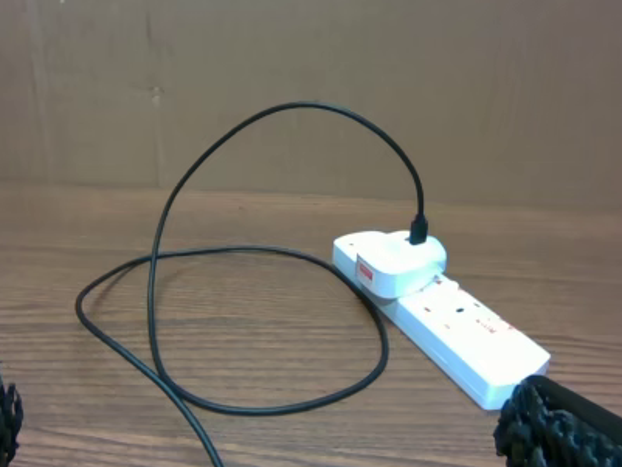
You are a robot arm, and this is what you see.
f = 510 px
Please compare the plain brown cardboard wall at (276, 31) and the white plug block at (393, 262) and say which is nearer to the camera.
the white plug block
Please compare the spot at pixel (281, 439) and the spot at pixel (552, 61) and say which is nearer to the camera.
the spot at pixel (281, 439)
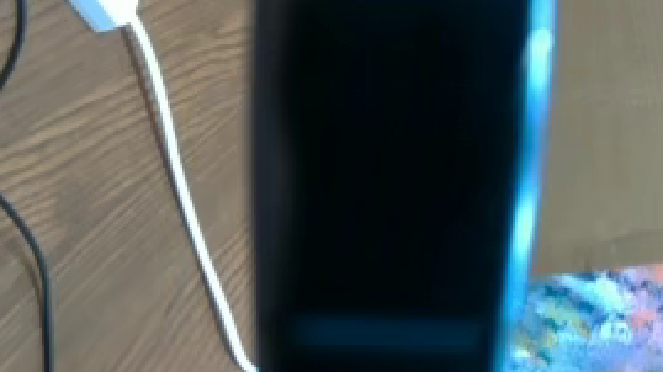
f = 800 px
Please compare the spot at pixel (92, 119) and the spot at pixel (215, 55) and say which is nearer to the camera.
the spot at pixel (92, 119)
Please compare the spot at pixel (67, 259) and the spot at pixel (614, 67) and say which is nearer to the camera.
the spot at pixel (67, 259)
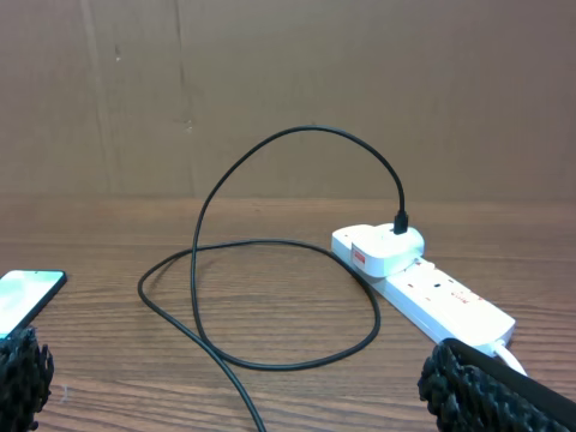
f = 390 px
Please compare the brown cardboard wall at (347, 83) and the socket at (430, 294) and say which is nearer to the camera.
the socket
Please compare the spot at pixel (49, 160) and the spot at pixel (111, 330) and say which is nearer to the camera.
the spot at pixel (111, 330)
